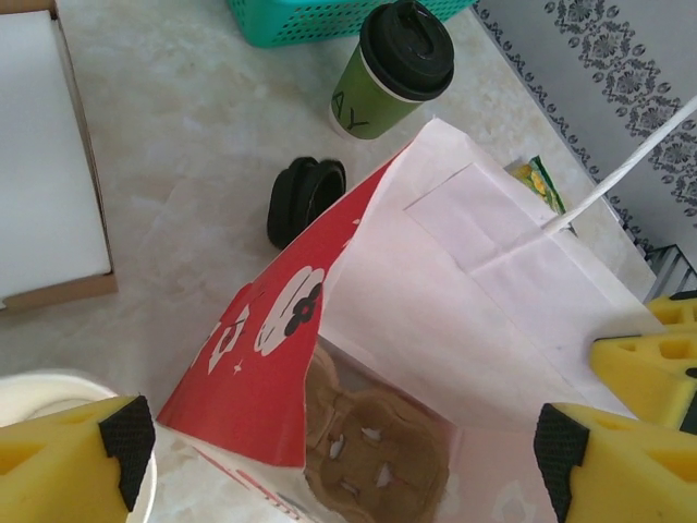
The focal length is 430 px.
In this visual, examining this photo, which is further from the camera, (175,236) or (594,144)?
(594,144)

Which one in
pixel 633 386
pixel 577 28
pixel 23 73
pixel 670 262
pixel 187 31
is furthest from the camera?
pixel 670 262

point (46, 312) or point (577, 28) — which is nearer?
point (46, 312)

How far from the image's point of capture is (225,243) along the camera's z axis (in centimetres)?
36.6

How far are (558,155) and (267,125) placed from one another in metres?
0.413

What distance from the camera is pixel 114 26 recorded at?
0.371m

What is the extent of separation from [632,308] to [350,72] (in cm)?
30.5

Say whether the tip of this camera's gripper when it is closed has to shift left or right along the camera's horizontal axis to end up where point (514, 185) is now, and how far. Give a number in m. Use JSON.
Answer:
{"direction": "right", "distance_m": 0.061}

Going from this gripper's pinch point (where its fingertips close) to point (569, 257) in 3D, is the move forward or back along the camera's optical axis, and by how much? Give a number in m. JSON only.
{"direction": "forward", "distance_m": 0.066}

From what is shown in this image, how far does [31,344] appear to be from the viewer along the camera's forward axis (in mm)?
292

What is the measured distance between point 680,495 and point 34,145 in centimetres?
35.4

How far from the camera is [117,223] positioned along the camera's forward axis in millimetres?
334

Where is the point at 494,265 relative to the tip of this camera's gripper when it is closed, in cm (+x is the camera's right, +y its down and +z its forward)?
(6.3, -3.4, 8.3)

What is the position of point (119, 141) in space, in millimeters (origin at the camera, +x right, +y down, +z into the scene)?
(-183, -102, 350)

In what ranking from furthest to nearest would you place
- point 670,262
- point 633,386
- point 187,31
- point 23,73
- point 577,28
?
point 670,262
point 577,28
point 187,31
point 23,73
point 633,386

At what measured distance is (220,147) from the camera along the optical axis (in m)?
0.385

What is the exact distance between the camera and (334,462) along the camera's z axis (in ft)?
1.064

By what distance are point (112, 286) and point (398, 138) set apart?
32.4 cm

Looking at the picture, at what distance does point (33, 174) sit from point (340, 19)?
0.999 feet

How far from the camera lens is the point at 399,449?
34.2cm

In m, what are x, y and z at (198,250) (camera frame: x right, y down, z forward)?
(-0.118, -0.012, 0.355)

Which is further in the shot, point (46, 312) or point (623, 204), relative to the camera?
point (623, 204)

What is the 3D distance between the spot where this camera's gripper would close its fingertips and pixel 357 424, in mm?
262

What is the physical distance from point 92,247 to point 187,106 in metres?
0.171

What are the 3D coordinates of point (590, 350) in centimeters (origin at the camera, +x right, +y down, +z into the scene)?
(10.7, 3.7, 18.2)

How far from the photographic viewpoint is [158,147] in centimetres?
36.2

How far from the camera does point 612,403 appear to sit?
20.2cm
